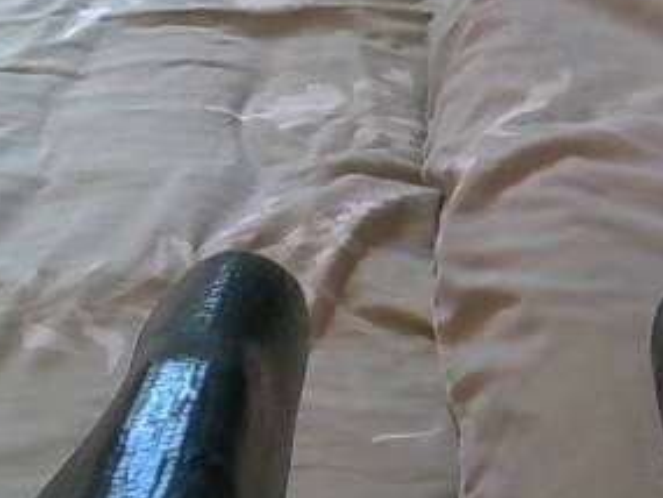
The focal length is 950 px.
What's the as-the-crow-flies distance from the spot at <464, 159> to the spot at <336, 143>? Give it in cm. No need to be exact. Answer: Straight line: 17cm.
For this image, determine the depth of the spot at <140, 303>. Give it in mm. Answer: 531mm, roughly.
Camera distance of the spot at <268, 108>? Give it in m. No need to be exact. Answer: Approximately 0.67m.
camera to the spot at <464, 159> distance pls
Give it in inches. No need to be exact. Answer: I'd say 19in.
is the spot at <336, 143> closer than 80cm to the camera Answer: yes
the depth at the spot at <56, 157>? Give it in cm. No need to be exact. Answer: The camera is 64cm from the spot at <56, 157>.
